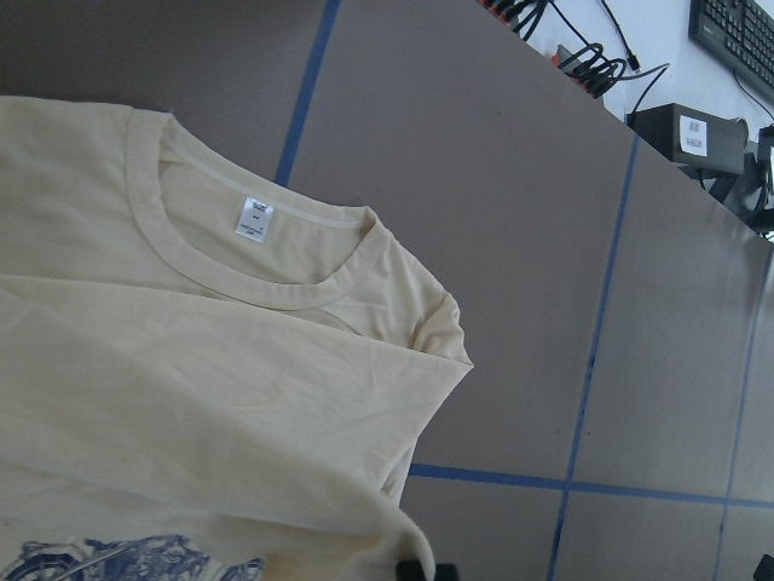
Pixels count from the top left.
- How much jaw opening does the white label require?
- 2.0 cm
- How far does the white label lie from the point of view of this shot?
- 37.2 cm
